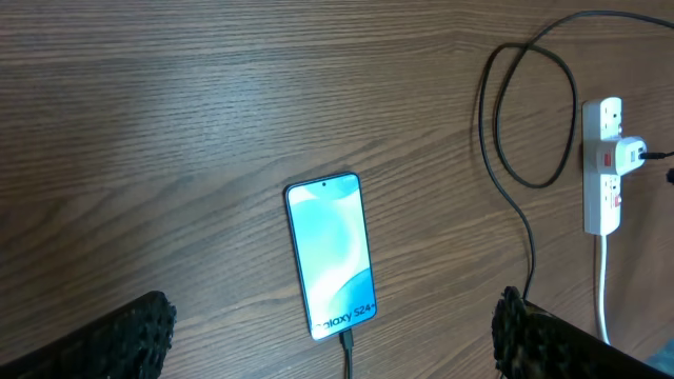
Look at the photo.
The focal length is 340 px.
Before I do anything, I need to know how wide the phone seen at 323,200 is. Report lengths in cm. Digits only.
7.5

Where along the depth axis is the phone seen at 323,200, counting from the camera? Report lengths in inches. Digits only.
12.5

